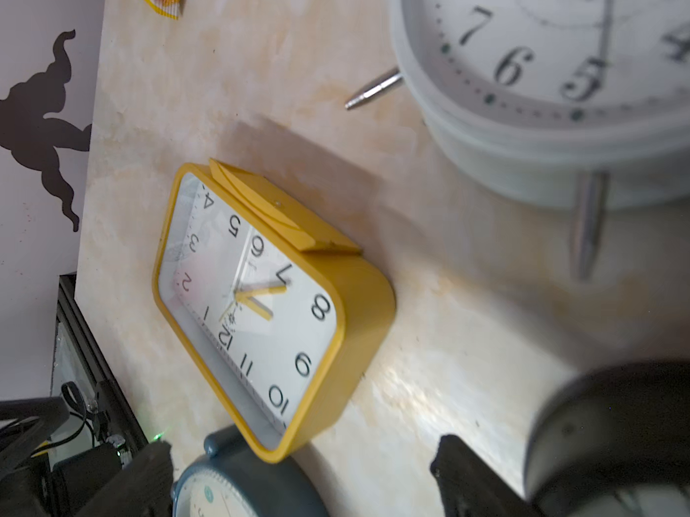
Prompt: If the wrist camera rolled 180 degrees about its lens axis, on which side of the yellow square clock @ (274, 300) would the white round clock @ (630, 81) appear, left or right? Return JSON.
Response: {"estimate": "left"}

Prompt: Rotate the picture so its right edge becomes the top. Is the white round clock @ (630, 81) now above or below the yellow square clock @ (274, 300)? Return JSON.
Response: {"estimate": "above"}

